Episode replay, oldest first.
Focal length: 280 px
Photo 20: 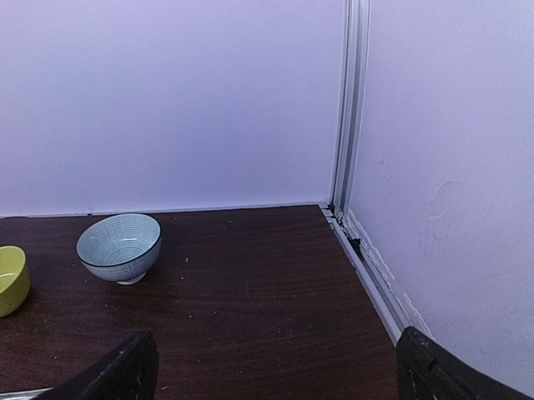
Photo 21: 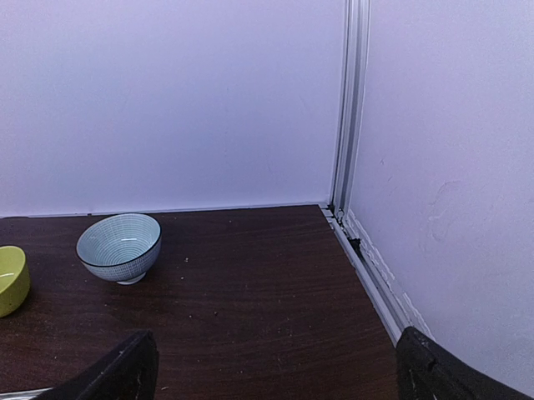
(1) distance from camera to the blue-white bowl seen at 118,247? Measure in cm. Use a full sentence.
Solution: The blue-white bowl seen at 118,247 appears at a camera distance of 34 cm.
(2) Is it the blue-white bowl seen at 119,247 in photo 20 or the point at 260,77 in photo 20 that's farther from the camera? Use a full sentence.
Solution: Of the blue-white bowl seen at 119,247 in photo 20 and the point at 260,77 in photo 20, the more distant from the viewpoint is the point at 260,77 in photo 20.
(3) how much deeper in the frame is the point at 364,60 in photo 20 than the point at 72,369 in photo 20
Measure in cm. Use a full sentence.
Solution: Measured from the camera, the point at 364,60 in photo 20 sits behind the point at 72,369 in photo 20 by 20 cm.
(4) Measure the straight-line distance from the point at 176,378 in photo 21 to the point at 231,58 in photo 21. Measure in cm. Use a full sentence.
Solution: The point at 176,378 in photo 21 and the point at 231,58 in photo 21 are 43 cm apart.
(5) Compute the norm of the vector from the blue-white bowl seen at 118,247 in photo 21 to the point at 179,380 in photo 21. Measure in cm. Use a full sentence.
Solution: The blue-white bowl seen at 118,247 in photo 21 and the point at 179,380 in photo 21 are 20 cm apart.
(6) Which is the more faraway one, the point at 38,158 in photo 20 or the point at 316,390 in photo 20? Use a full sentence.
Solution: For the point at 38,158 in photo 20 versus the point at 316,390 in photo 20, the deeper object is the point at 38,158 in photo 20.
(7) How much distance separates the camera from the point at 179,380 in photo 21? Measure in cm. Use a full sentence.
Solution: Along the camera's viewing axis, the point at 179,380 in photo 21 is 21 cm out.
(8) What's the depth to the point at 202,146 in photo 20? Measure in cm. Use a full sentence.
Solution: The range from the camera to the point at 202,146 in photo 20 is 46 cm.
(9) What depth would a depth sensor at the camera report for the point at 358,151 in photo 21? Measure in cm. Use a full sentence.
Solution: The point at 358,151 in photo 21 is at a depth of 47 cm.
